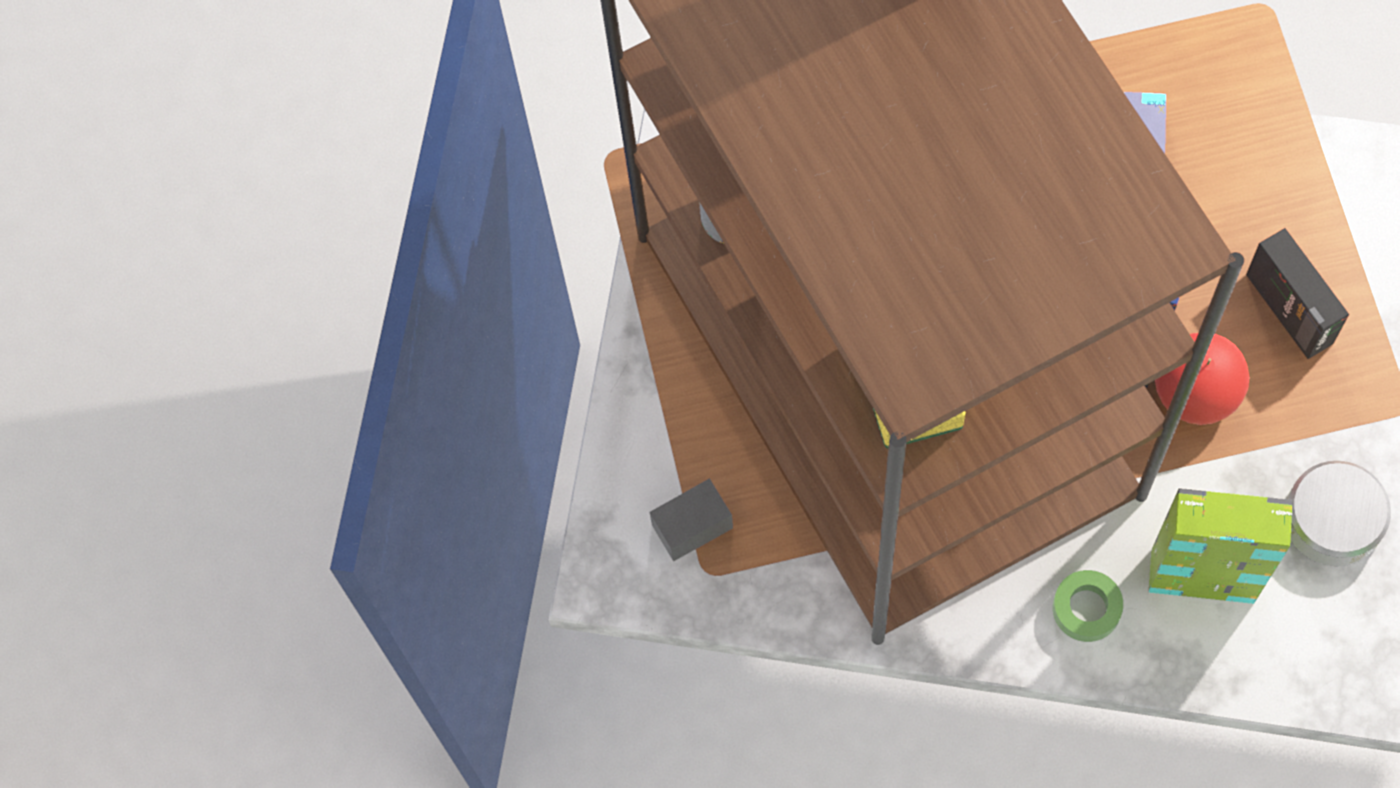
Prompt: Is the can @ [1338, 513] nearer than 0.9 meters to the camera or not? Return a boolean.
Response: False

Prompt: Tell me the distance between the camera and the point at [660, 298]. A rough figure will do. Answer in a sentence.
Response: From the lens, the point at [660, 298] is about 2.3 meters away.

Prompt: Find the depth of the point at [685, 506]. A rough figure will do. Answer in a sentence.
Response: The camera sees the point at [685, 506] at a depth of 2.2 meters.

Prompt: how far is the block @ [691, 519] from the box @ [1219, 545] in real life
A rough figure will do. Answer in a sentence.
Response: The direct distance between the box @ [1219, 545] and the block @ [691, 519] works out to 0.4 meters.

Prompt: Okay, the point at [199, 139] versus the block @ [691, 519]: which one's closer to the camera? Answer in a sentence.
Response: In this photo, of the point at [199, 139] and the block @ [691, 519], the one closer to the camera is the block @ [691, 519].

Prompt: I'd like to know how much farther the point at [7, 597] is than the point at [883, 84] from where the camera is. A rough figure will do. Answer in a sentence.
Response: Relative to the point at [883, 84], the point at [7, 597] is further back by 1.4 meters.

